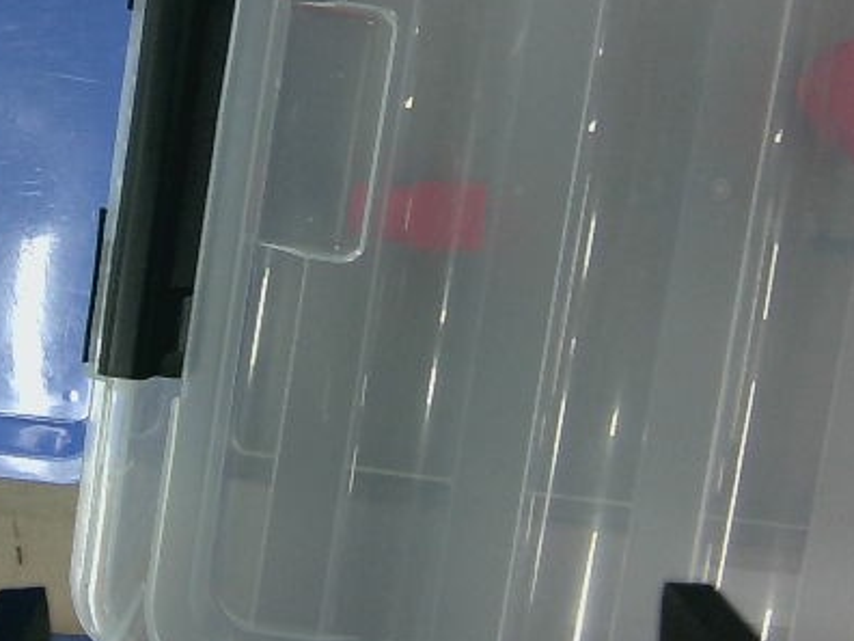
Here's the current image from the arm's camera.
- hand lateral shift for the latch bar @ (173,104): 49 mm to the left
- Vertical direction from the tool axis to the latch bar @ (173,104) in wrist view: up
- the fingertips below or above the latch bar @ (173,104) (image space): below
